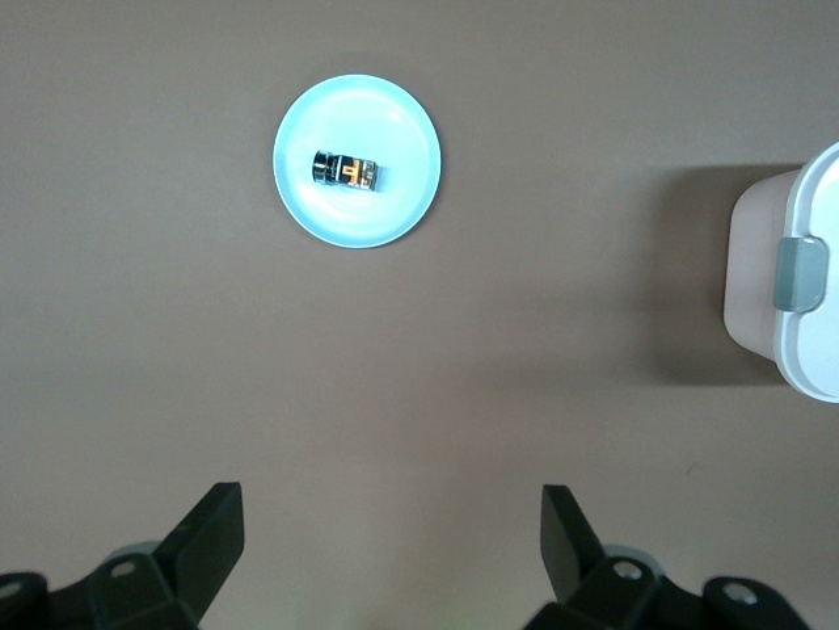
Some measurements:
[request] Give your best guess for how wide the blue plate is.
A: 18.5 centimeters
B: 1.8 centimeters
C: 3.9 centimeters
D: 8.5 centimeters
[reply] A
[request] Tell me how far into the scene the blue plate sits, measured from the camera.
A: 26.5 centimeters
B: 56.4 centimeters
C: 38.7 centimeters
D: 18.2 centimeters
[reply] B
